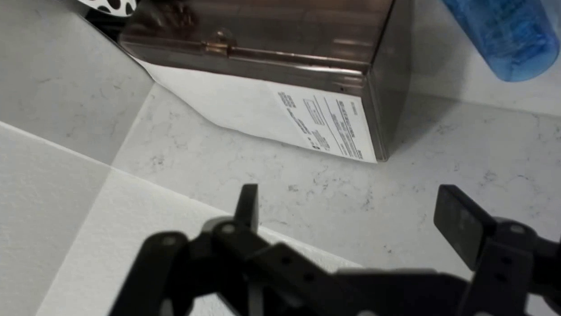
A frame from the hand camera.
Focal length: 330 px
* **farther object (the spot at pixel <427, 198> | the spot at pixel <466, 238>):** the spot at pixel <427, 198>
* **estimated 3D distance, the spot at pixel <327, 74> to the spot at pixel <350, 38>:** 2.1 centimeters
* **distance from camera to the spot at pixel <417, 133>:** 28.0 centimeters
* **Euclidean distance the spot at pixel <417, 133> to the spot at pixel <427, 198>:** 5.6 centimeters
